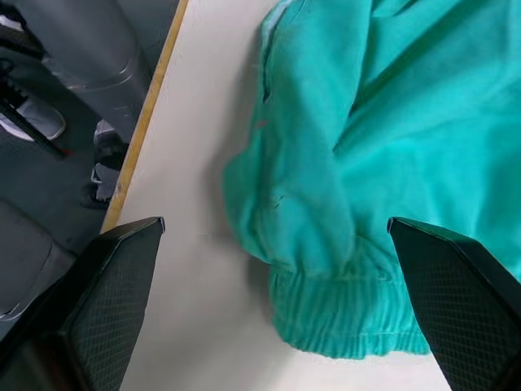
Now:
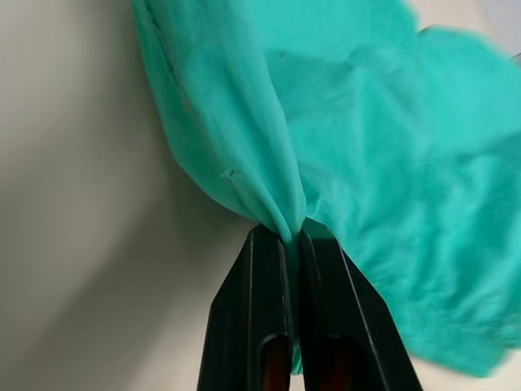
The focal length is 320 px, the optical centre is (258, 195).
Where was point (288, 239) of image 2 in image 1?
moved
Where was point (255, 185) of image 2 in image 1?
moved
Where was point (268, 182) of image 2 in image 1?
moved
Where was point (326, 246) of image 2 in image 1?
on the gripper
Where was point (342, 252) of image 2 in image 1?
on the gripper
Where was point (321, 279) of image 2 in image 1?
on the gripper
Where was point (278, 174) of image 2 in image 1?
moved
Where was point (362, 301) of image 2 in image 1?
on the gripper
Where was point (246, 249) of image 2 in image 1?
on the gripper
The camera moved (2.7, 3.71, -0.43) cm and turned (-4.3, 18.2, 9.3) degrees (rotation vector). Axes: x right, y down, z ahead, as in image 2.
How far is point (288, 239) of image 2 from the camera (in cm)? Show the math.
Same point in image 1: it moved, so can't triangulate
Depth by eye ≈ 7.7 cm
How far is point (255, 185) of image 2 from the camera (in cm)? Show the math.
Same point in image 1: it moved, so can't triangulate
Depth by eye ≈ 7.9 cm
